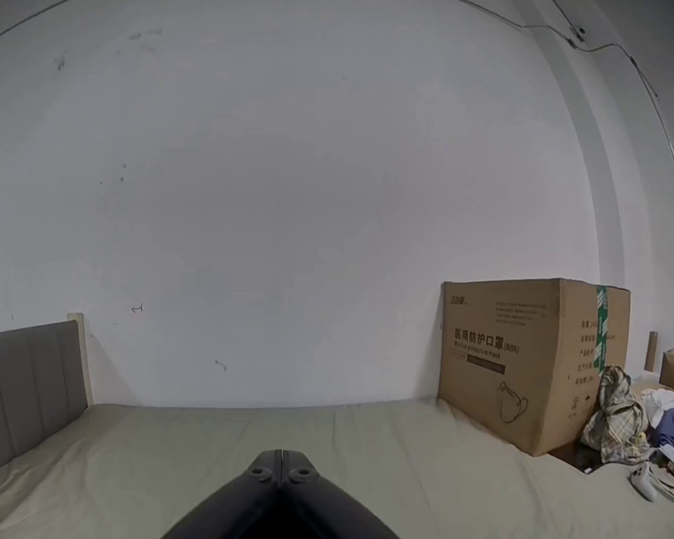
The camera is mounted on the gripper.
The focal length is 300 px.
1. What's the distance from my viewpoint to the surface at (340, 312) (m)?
1.140m
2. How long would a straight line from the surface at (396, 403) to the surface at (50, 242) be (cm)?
164.0cm
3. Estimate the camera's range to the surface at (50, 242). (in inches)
34.5in
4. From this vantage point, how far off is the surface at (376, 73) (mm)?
1288mm
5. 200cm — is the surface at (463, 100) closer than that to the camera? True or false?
True
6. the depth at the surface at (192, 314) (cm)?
100.9cm
